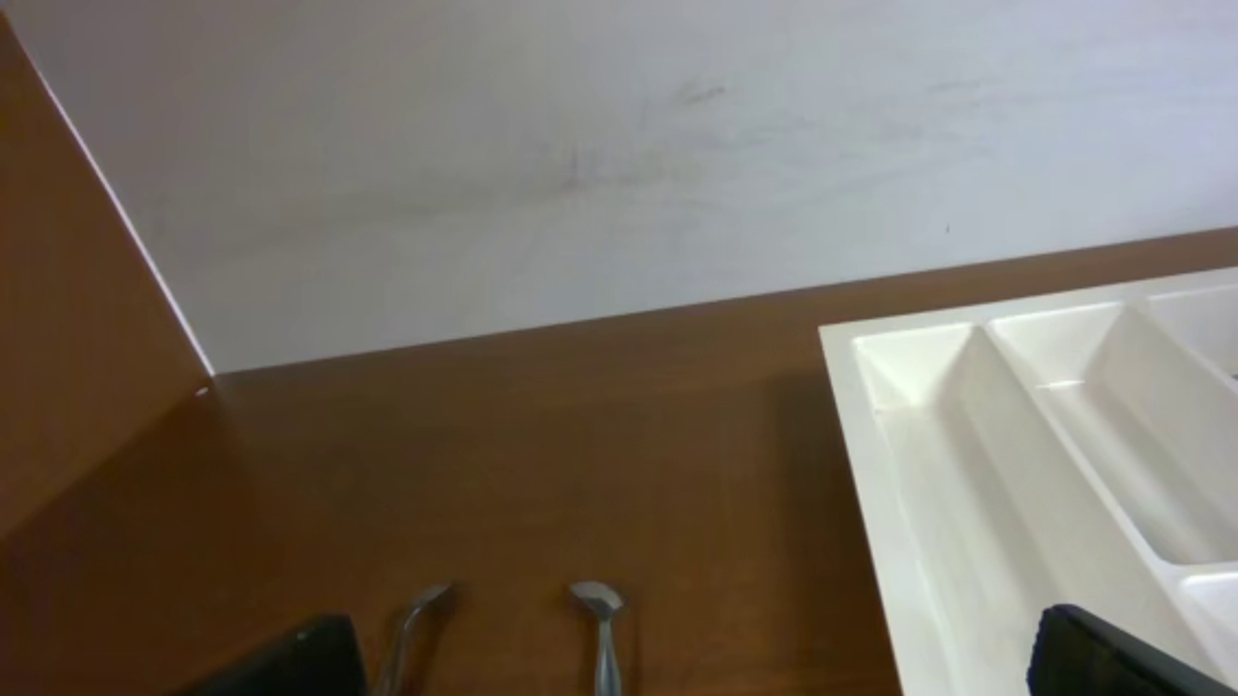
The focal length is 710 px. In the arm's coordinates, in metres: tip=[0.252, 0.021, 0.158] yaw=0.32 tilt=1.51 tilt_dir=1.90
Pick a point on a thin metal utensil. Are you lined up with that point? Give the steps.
Thin metal utensil: at (429, 592)
Where the gripper would land if lowered vertically: below the picture
Error right in the picture ≈ -0.167 m
Error up in the picture ≈ 0.195 m
Picture right, in the arm's axes = (cos(yaw), sin(yaw)) = (cos(0.32), sin(0.32)) = (0.949, 0.315)
Picture up, in the arm's axes = (-sin(yaw), cos(yaw)) = (-0.315, 0.949)
Move = error right × picture right + error up × picture up = -0.167 × (0.949, 0.315) + 0.195 × (-0.315, 0.949) = (-0.220, 0.132) m
New position = tip + move = (0.252, 0.021) + (-0.220, 0.132) = (0.032, 0.153) m
Length of the move = √((-0.220)² + 0.132²) = 0.257 m
Lined up (within 0.02 m)? 0.257 ≥ 0.02, so no
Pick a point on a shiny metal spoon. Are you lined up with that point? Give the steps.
Shiny metal spoon: at (596, 594)
Where the gripper would land if lowered vertically: below the picture
Error right in the picture ≈ -0.077 m
Error up in the picture ≈ 0.177 m
Picture right, in the arm's axes = (cos(yaw), sin(yaw)) = (cos(0.32), sin(0.32)) = (0.949, 0.315)
Picture up, in the arm's axes = (-sin(yaw), cos(yaw)) = (-0.315, 0.949)
Move = error right × picture right + error up × picture up = -0.077 × (0.949, 0.315) + 0.177 × (-0.315, 0.949) = (-0.129, 0.144) m
New position = tip + move = (0.252, 0.021) + (-0.129, 0.144) = (0.123, 0.165) m
Length of the move = √((-0.129)² + 0.144²) = 0.193 m
Lined up (within 0.02 m)? 0.193 ≥ 0.02, so no
